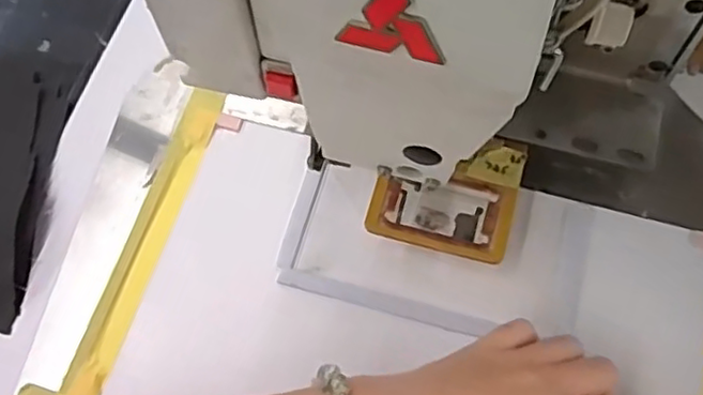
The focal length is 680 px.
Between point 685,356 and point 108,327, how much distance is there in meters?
0.326

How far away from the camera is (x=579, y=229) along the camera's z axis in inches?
16.36

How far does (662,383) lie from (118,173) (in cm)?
34.7

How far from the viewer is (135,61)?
1.579 ft

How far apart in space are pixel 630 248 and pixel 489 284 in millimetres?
86

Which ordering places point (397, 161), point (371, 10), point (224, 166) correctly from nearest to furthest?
point (371, 10), point (397, 161), point (224, 166)

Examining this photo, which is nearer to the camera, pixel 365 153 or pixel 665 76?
pixel 365 153

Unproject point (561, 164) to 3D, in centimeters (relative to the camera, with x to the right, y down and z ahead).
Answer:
(13.0, -2.1, 43.7)

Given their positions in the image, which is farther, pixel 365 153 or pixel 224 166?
pixel 224 166

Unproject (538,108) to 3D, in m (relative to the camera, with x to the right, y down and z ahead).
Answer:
(0.112, -0.054, 0.422)

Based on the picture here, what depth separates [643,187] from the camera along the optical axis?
425 mm

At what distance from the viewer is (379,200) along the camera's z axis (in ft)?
1.318

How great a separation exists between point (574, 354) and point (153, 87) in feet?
1.044

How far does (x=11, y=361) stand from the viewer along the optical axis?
0.387 metres

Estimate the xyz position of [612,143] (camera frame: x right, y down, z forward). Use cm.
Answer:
(14.9, -3.1, 40.3)

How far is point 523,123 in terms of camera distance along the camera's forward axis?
0.417 metres

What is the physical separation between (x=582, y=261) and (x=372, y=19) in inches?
9.36

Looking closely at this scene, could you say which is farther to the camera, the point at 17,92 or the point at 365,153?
the point at 17,92

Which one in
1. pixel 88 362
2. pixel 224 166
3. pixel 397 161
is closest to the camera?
pixel 397 161

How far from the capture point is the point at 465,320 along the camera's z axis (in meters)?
0.391

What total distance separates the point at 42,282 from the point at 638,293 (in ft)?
1.157

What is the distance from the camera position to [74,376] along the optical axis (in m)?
0.384

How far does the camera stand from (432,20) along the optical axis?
0.226 meters
